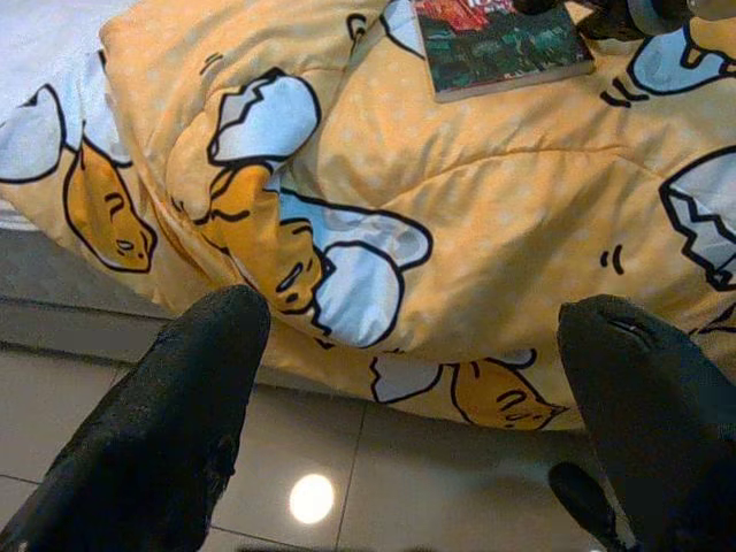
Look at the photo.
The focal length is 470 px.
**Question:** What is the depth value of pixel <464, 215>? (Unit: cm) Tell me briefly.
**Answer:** Roughly 40.0 centimeters.

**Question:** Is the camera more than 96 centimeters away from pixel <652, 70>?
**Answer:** Nope.

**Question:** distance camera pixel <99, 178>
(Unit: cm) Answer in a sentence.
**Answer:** That's 48.4 centimeters.

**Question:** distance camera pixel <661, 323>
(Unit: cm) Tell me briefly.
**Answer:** 8.0 centimeters or so.

